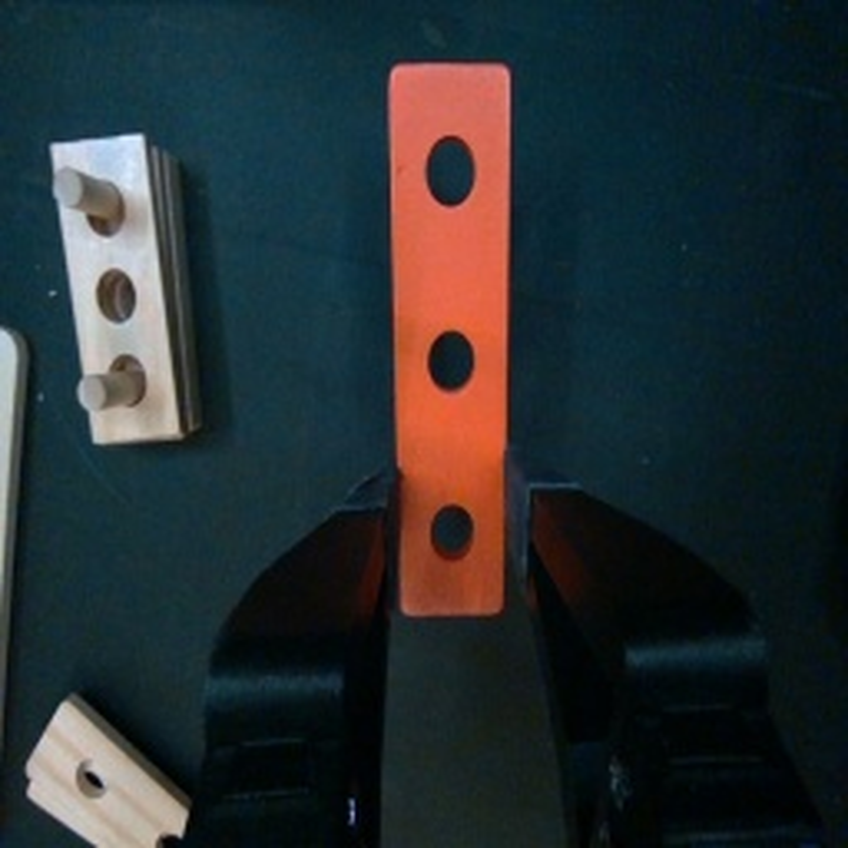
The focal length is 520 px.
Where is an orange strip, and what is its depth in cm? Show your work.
Position in the image: (452, 263)
Opposite edges: (395, 341), (505, 341)
Apparent span = 505 - 395 = 110 px
Physical span ~ 2.7 cm
Distance = focal length * physical span / apparent span = 520 * 2.7 / 110 = 12.8 cm
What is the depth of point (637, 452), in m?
0.171
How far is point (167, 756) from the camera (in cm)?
18.7
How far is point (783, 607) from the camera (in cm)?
17.5
